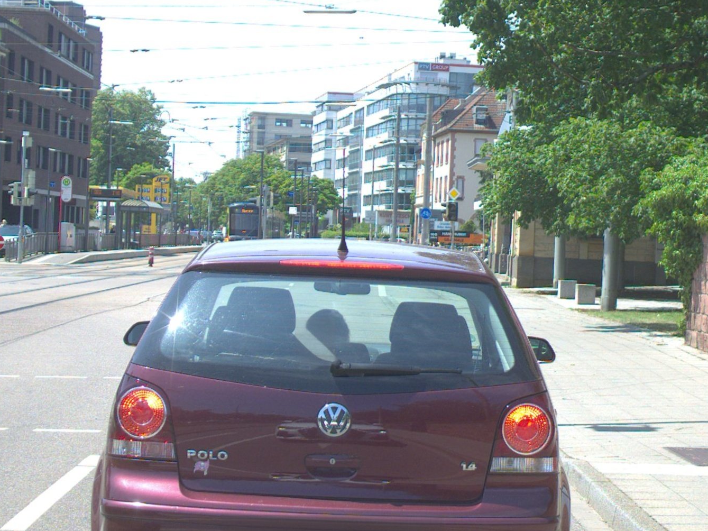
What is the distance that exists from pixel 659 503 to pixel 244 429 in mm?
4751

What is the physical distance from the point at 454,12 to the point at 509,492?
1002 inches

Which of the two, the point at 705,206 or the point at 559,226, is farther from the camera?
the point at 559,226

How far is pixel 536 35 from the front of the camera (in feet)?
94.1

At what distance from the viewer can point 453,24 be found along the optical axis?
28.9 m

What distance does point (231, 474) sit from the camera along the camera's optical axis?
5.76m

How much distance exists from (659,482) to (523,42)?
18182 mm

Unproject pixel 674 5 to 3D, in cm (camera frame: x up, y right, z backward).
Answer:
(431, 535, -3014)

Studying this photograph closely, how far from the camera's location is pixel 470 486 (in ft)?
19.0

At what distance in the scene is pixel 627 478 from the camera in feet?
36.3

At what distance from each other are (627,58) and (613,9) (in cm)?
316

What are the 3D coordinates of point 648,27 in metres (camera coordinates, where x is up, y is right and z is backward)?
(3.59, 4.47, -27.39)

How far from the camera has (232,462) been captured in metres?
5.80

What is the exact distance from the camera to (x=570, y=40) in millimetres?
26596

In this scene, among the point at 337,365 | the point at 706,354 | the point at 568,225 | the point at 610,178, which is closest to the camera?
the point at 337,365

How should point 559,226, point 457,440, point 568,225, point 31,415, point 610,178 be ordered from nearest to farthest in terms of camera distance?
point 457,440, point 31,415, point 610,178, point 568,225, point 559,226

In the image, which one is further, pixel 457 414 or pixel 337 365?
pixel 337 365

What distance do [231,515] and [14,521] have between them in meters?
3.54

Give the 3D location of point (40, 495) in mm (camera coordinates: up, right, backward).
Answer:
(-1255, -1725, -10001)

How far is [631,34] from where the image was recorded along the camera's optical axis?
27.1m

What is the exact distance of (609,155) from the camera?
42102 millimetres

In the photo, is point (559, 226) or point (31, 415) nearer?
point (31, 415)

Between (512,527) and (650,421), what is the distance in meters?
9.66
